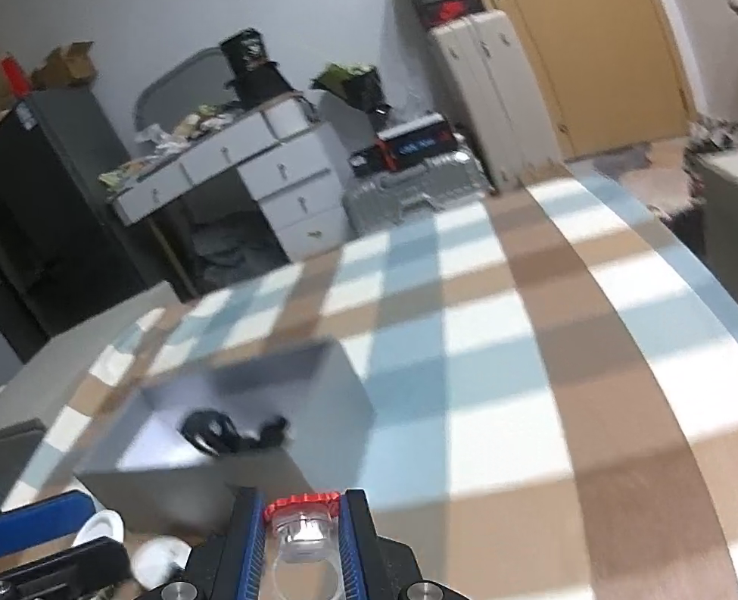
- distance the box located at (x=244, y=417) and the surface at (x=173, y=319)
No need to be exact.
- 40 cm
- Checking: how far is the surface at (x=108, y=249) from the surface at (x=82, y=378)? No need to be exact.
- 164 cm
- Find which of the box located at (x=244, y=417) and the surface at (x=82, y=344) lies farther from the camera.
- The surface at (x=82, y=344)
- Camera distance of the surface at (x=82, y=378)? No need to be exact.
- 54 cm
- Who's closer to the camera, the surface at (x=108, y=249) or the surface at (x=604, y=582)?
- The surface at (x=604, y=582)
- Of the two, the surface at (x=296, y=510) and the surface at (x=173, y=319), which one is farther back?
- The surface at (x=173, y=319)
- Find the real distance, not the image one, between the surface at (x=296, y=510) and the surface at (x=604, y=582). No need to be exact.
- 13 cm
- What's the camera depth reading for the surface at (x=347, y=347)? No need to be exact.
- 40 cm
